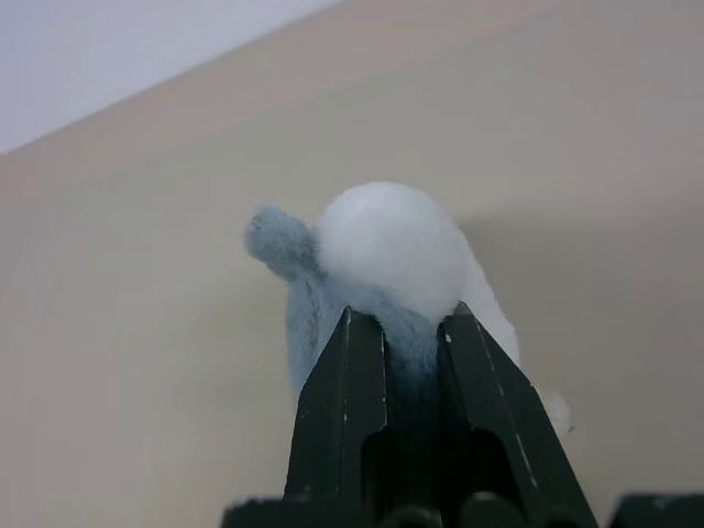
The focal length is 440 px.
please estimate depth for the spot at pixel 421,241
(Unit: cm)
=> 8 cm from the camera.
please estimate depth for the spot at pixel 453,341
(Unit: cm)
=> 7 cm from the camera.
please estimate depth for the spot at pixel 371,359
(Unit: cm)
=> 7 cm from the camera.
please estimate depth for the spot at pixel 455,290
(Unit: cm)
=> 8 cm from the camera.
please estimate depth for the spot at pixel 319,391
(Unit: cm)
=> 7 cm from the camera.
please estimate depth for the spot at pixel 495,306
(Unit: cm)
=> 10 cm from the camera.
Depth reading at the spot at pixel 470,333? (Unit: cm)
=> The depth is 7 cm.
